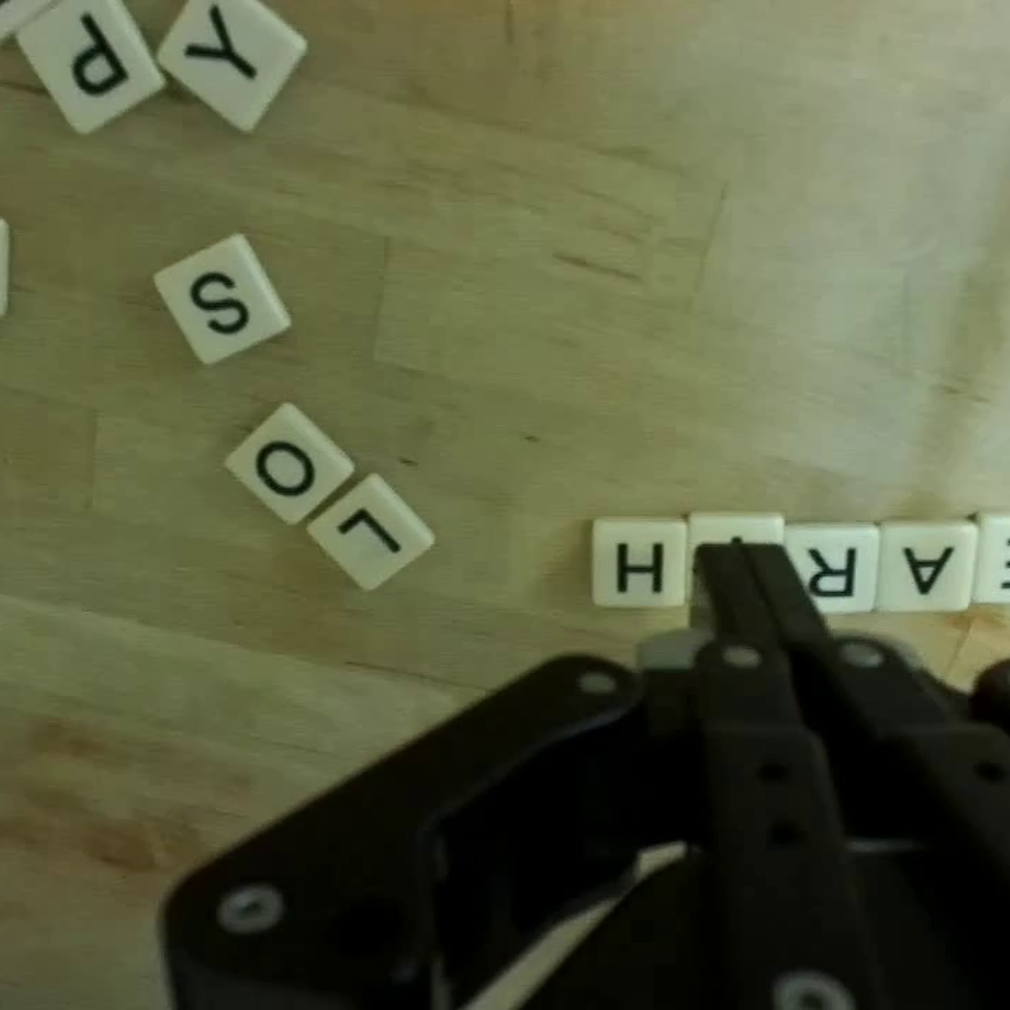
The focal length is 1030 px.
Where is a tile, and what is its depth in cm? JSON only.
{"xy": [289, 465], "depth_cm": 20.2}
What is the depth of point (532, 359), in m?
0.194
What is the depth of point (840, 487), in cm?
20.1
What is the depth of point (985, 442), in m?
0.196
